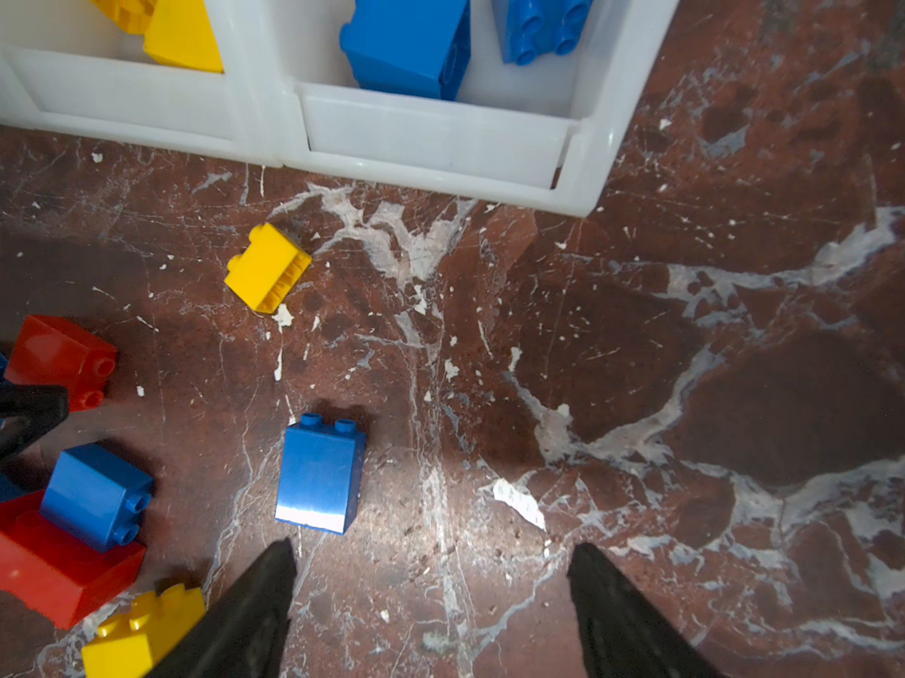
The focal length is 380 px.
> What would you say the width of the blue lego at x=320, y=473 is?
3.4cm.
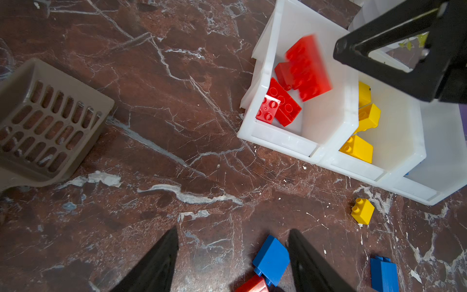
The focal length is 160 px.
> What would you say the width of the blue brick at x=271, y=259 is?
3.7cm.
